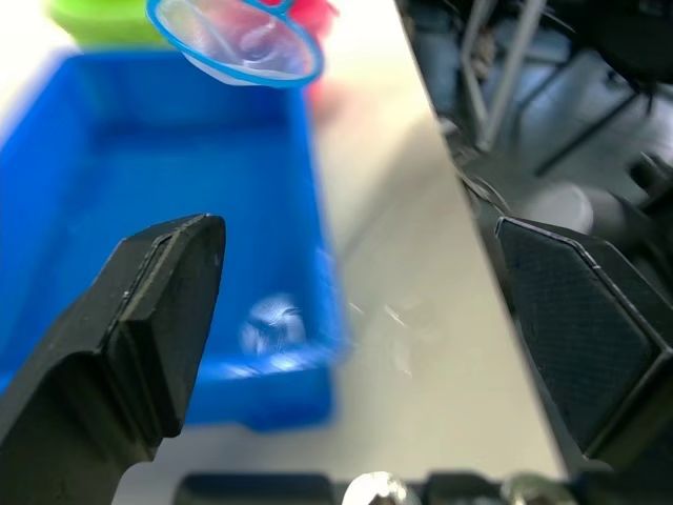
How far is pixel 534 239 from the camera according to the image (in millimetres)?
84

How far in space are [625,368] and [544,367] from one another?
0.071ft

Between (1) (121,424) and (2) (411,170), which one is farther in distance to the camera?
(2) (411,170)

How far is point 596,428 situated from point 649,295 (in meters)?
0.023

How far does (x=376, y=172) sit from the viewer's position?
1.232 ft

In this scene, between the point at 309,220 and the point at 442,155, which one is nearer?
the point at 309,220

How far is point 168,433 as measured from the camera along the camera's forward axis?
69 millimetres

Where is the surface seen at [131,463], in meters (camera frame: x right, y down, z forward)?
(-0.033, 0.033, 0.065)

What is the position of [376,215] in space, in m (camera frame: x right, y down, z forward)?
(0.032, -0.030, 0.337)

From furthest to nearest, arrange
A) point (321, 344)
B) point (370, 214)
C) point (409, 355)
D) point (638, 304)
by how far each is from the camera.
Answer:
point (370, 214), point (409, 355), point (321, 344), point (638, 304)

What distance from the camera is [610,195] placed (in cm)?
40.2

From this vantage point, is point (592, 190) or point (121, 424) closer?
point (121, 424)

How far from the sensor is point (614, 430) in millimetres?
63

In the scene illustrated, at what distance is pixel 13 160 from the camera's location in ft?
0.817

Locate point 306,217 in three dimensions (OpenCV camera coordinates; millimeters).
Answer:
(-17, -19, 223)

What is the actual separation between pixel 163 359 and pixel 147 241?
2.2cm

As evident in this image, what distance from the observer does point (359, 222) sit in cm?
32.9

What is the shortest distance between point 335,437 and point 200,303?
0.534 feet

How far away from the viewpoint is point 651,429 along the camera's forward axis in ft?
0.192

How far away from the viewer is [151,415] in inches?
2.55

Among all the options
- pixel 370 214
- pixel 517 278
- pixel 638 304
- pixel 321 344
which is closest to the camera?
pixel 638 304

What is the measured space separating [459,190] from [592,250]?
11.94 inches

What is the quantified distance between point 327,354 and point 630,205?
0.367 metres
